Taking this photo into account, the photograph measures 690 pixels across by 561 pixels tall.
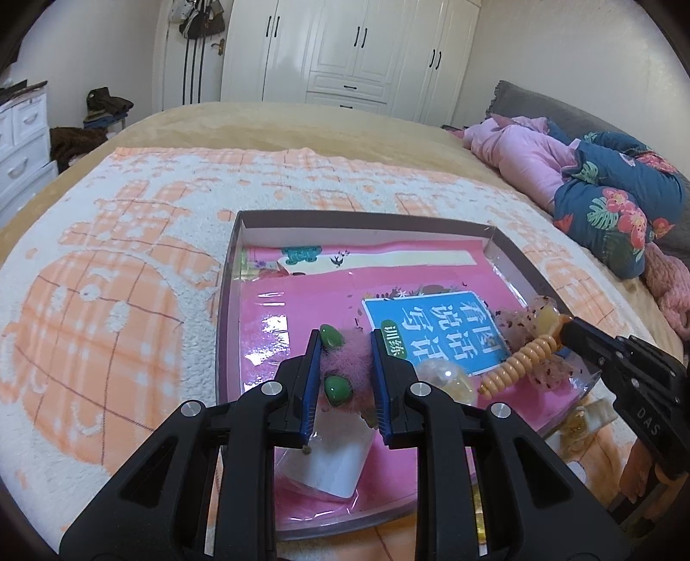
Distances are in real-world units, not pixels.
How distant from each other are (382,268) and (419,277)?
3.7cm

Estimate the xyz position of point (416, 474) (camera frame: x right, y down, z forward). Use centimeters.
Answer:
(4.1, 11.3, 11.5)

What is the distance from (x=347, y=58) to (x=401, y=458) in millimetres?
2686

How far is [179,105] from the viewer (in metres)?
2.09

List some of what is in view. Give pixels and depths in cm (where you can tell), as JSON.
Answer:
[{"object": "pink fluffy ornament", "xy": [345, 367], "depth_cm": 10.9}, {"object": "white card", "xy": [332, 466], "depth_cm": 10.6}, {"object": "shallow dark-rimmed tray", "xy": [235, 259]}, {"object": "orange spiral hair tie", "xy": [518, 363]}]

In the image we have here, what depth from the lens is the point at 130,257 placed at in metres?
0.19

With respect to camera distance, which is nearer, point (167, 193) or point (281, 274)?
point (281, 274)

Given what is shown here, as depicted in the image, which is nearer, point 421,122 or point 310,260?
point 310,260

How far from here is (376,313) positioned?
0.656ft

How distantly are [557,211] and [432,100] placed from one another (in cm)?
235.6

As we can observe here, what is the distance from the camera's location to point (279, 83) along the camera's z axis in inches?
74.36

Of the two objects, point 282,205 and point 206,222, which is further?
point 282,205

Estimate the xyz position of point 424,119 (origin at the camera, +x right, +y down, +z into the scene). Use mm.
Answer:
(845, -1636, 2360)

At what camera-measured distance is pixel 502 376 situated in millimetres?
132

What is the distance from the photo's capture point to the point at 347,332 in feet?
0.41

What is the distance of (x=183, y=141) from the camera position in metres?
0.47

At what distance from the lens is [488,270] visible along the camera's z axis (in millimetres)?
285

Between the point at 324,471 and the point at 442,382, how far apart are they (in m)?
0.07
